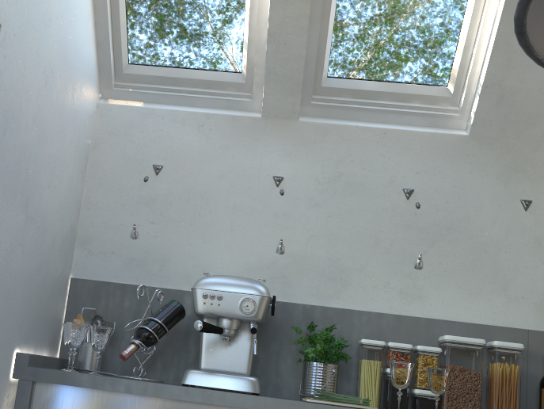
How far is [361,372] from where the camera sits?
296cm

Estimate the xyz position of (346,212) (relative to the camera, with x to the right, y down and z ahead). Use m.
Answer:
(0.34, 0.04, 3.28)

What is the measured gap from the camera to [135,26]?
11.1ft

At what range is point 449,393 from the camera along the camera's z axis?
295 cm

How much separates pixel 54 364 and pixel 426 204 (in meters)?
1.83

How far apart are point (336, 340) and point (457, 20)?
1.55 meters

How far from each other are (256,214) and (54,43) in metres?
1.18

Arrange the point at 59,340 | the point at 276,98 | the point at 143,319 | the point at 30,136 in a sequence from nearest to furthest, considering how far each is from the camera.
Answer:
the point at 30,136, the point at 143,319, the point at 59,340, the point at 276,98

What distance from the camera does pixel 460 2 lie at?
324cm

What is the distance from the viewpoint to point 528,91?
10.7ft

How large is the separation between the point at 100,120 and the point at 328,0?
4.01 feet

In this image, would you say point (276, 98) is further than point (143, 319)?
Yes

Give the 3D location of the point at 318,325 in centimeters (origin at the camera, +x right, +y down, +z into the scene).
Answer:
(20, 55, 314)

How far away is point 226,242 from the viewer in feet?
10.6

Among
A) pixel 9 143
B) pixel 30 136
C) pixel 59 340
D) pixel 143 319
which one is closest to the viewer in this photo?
pixel 9 143

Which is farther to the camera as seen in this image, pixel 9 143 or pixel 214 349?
pixel 214 349

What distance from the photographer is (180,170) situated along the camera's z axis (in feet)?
10.9

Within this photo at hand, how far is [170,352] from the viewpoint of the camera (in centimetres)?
309

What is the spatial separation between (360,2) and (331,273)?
124cm

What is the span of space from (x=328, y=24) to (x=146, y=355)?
174cm

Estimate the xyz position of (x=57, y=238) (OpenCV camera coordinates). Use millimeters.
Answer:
(-937, 146, 2949)

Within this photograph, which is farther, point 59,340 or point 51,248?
point 59,340

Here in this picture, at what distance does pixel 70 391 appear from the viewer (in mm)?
2528
